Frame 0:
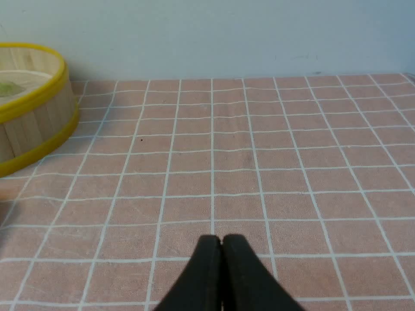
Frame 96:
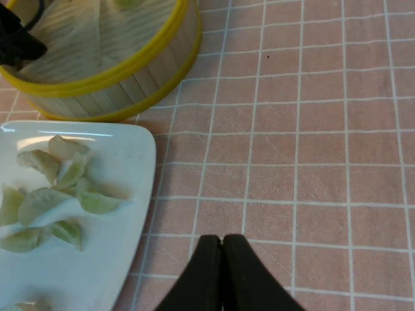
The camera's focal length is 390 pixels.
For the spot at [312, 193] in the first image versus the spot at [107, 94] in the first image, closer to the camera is the spot at [312, 193] in the first image.
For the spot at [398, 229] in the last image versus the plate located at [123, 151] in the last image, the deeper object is the plate located at [123, 151] in the last image.
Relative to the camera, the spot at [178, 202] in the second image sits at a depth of 396 millimeters.
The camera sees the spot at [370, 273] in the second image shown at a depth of 314 millimeters.
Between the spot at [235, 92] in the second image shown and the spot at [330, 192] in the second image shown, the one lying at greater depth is the spot at [235, 92] in the second image shown.
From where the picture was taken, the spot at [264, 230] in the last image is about 358 millimeters away.
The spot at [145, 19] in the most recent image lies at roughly 473 millimeters from the camera.
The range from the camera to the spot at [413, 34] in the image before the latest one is 551 millimeters.
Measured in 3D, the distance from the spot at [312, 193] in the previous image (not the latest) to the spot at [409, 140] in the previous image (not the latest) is 152 millimeters.
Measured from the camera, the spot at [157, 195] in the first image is 364 millimeters away.
